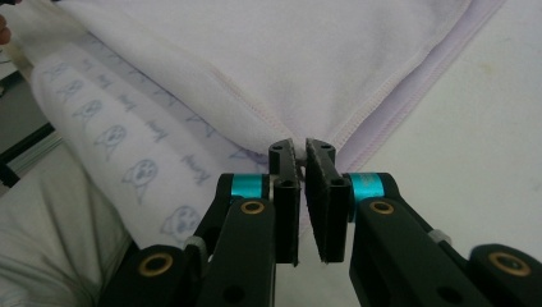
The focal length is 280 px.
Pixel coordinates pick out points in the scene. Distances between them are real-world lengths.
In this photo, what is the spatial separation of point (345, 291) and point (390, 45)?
16.3cm

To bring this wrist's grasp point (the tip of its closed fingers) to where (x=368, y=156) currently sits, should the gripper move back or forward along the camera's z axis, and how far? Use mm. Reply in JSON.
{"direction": "forward", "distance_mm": 42}

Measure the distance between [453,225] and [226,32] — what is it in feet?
0.729

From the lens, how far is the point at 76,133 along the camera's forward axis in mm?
220

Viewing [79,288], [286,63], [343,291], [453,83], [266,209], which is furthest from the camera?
[79,288]

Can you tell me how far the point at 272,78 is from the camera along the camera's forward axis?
0.196 metres

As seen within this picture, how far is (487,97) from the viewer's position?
0.523 ft

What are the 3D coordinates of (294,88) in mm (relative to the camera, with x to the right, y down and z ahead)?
(16, -43, 186)

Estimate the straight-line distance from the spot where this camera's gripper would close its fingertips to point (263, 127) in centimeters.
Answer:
4.2

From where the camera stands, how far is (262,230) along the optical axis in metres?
0.061

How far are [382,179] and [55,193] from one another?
0.357m

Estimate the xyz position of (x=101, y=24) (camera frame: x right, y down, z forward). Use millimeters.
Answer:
(-160, -121, 261)

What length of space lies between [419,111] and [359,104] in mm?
35

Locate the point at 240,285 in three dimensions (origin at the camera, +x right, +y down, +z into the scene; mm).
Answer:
(-5, 22, 47)

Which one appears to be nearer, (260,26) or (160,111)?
(160,111)

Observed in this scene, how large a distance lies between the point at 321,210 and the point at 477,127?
123 millimetres

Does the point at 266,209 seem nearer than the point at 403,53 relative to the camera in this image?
Yes

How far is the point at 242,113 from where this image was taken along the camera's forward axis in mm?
161

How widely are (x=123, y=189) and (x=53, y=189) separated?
0.197 m

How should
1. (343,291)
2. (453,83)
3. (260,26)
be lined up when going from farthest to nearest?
(260,26)
(453,83)
(343,291)

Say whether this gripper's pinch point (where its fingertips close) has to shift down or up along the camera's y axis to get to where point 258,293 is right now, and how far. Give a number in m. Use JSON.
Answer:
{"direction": "down", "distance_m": 0.016}

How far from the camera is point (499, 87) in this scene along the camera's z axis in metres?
0.162

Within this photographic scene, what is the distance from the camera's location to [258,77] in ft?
0.651

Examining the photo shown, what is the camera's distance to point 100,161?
19.7 cm

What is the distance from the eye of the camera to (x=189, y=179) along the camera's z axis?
0.169 meters

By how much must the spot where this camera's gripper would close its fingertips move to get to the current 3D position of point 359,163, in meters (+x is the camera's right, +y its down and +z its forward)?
(0.040, -0.001, 0.039)

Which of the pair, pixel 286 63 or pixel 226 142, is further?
pixel 286 63
